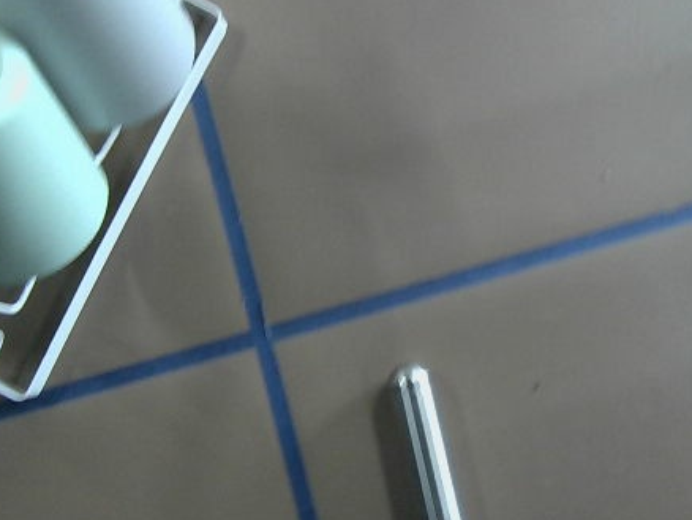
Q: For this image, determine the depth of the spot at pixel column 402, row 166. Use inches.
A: Around 16 in.
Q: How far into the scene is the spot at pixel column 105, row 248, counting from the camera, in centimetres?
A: The camera is 41 cm from the spot at pixel column 105, row 248.
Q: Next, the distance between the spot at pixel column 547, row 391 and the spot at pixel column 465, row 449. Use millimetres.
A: That's roughly 55 mm.
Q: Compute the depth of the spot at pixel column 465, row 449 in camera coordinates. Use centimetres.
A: I'd say 39 cm.
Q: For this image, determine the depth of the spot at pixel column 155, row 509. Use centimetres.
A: Estimated at 40 cm.
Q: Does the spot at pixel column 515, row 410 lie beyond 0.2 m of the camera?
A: Yes
